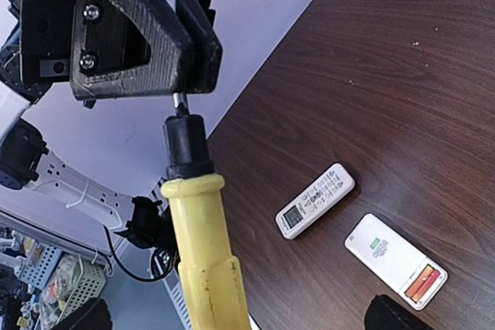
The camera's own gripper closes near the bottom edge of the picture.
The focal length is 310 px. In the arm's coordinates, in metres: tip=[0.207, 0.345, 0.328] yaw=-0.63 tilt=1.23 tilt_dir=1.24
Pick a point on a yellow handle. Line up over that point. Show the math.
Yellow handle: pixel (212, 281)
Where the gripper would land: (238, 320)
Gap right in the picture ≈ 0.006 m (measured parallel to the ground, though from here the point appears left of the landing spot)
Gap up in the picture ≈ 0.008 m
Picture right, in the arm's axes = (cos(yaw), sin(yaw)) = (cos(-0.63), sin(-0.63)) = (0.808, -0.589)
Picture up, in the arm's axes = (-sin(yaw), cos(yaw)) = (0.589, 0.808)
Move = gap right · picture right + gap up · picture up = 0.006 · (0.808, -0.589) + 0.008 · (0.589, 0.808) = (0.010, 0.003) m
Goal = tip + move = (0.207, 0.345) + (0.010, 0.003) = (0.217, 0.348) m
Length of the move = √(0.010² + 0.003²) = 0.010 m
Lined up before moving (within 0.02 m)? 0.010 < 0.02, so yes
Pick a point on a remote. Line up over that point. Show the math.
Remote: pixel (335, 182)
Where the gripper would land: (238, 320)
Gap right in the picture ≈ -0.055 m (measured parallel to the ground, though from here the point appears right of the landing spot)
Gap up in the picture ≈ 0.231 m
Picture right, in the arm's axes = (cos(yaw), sin(yaw)) = (cos(-0.63), sin(-0.63)) = (0.808, -0.589)
Picture up, in the arm's axes = (-sin(yaw), cos(yaw)) = (0.589, 0.808)
Move = gap right · picture right + gap up · picture up = -0.055 · (0.808, -0.589) + 0.231 · (0.589, 0.808) = (0.092, 0.219) m
Goal = tip + move = (0.207, 0.345) + (0.092, 0.219) = (0.299, 0.564) m
Length of the move = √(0.092² + 0.219²) = 0.238 m
Lined up before moving (within 0.02 m)? 0.238 ≥ 0.02, so no
